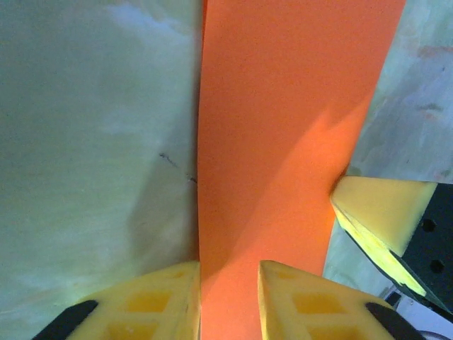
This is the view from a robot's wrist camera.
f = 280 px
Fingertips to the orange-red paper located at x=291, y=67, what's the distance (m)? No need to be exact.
roughly 0.07 m
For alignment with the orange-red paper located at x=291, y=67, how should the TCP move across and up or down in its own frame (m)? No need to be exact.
right: 0.02 m and up: 0.06 m
